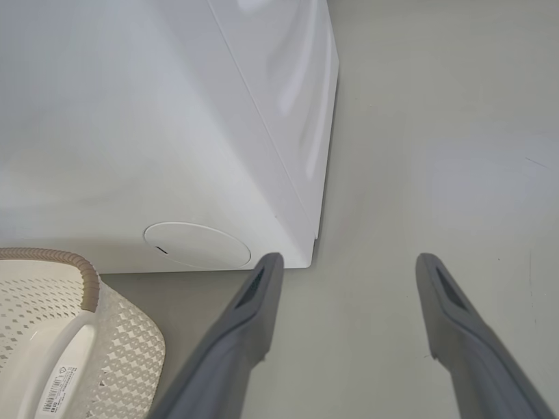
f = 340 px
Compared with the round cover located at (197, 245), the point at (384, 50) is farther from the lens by 229 mm.
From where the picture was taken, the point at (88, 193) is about 306 mm away.
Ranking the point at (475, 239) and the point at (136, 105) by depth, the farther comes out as the point at (475, 239).
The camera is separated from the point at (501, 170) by 375 mm.
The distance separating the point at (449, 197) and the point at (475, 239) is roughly 63 mm.
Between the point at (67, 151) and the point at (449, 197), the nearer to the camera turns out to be the point at (67, 151).
